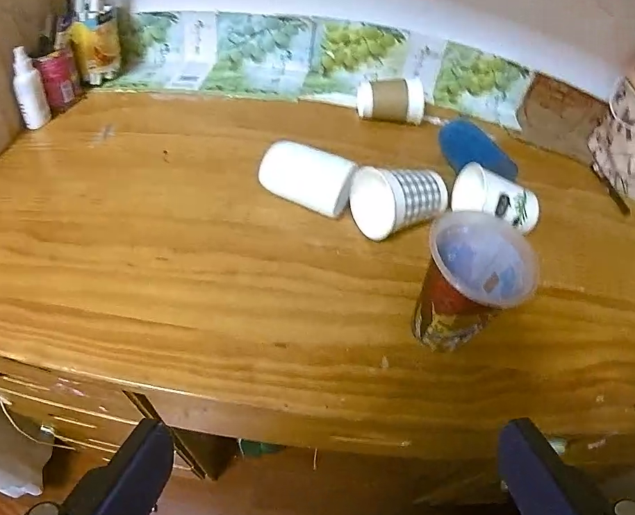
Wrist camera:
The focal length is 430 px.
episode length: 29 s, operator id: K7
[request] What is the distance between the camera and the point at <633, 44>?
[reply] about 50.0 cm
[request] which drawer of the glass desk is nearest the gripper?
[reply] The desk isn't glass, it's made of wood.
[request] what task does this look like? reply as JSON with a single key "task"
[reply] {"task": "picking up or sorting cups on a desk"}
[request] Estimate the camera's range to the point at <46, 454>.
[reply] about 78.6 cm
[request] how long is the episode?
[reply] The episode is 29 s long.
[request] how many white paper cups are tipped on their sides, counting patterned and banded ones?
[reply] four cups
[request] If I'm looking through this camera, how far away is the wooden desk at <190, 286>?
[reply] about 38.0 cm
